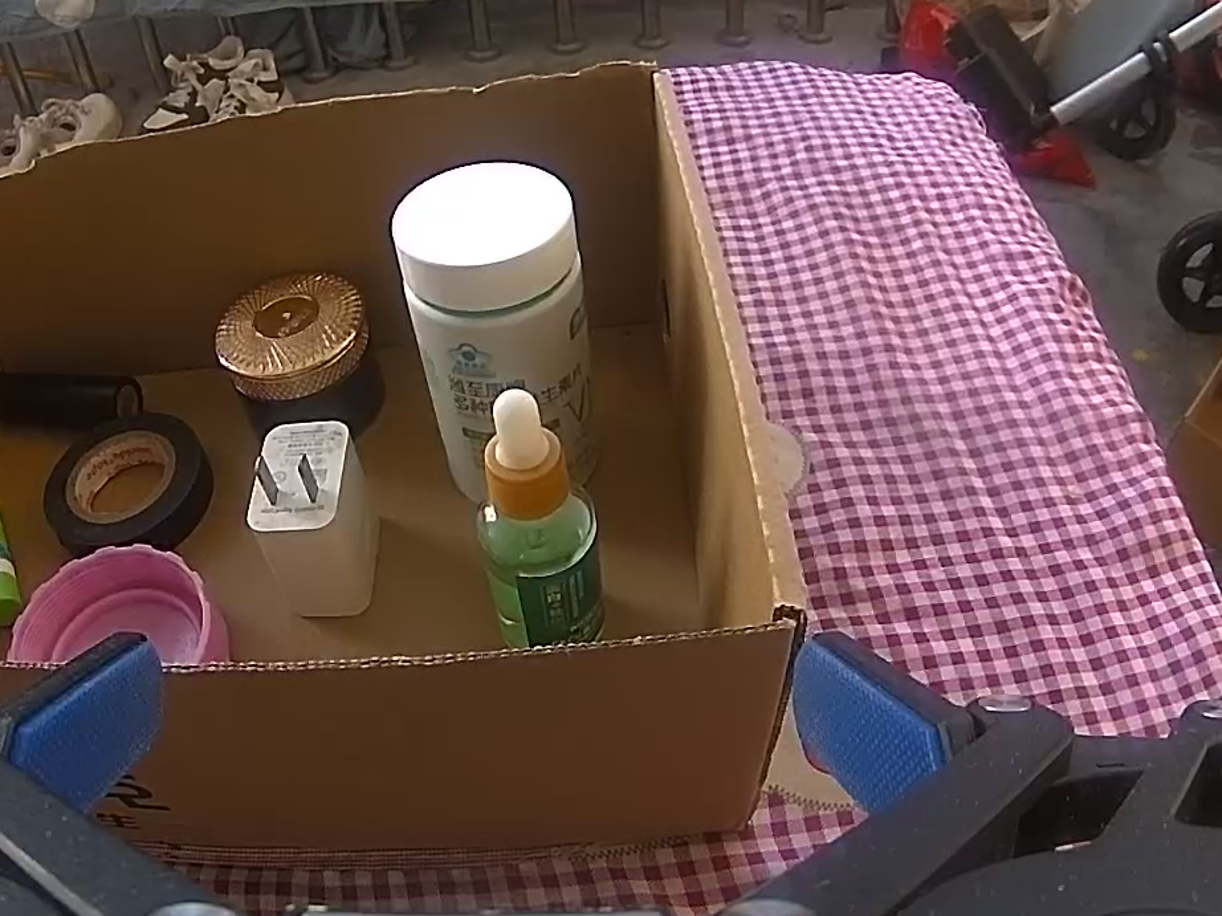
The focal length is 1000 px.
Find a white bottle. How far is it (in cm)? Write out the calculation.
Pixel: (504, 325)
Endpoints: (417, 344), (586, 310)
Apparent size = sqrt((586 - 417)^2 + (344 - 310)^2) = 172 px
Physical size ≈ 4.8 cm
Distance = focal length * physical size / apparent size = 1000 * 4.8 / 172 = 27.9 cm
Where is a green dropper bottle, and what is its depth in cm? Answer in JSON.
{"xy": [540, 537], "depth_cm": 24.3}
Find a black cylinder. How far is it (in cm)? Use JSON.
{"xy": [60, 400], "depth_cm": 36.9}
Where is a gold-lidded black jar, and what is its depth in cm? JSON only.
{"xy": [292, 332], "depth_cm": 33.8}
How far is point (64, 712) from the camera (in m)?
0.095
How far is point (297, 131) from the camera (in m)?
0.323
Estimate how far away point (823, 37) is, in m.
1.473
